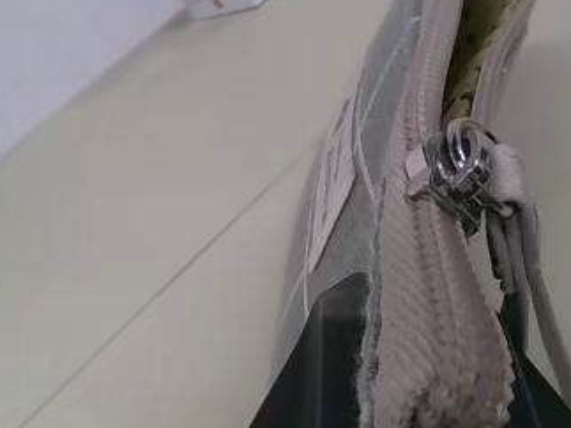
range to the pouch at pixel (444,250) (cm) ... 7.1
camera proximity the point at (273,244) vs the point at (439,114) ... point at (439,114)
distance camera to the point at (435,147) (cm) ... 8.2
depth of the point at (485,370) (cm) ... 6.0
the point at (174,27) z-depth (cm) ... 61.8
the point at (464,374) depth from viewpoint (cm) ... 5.9
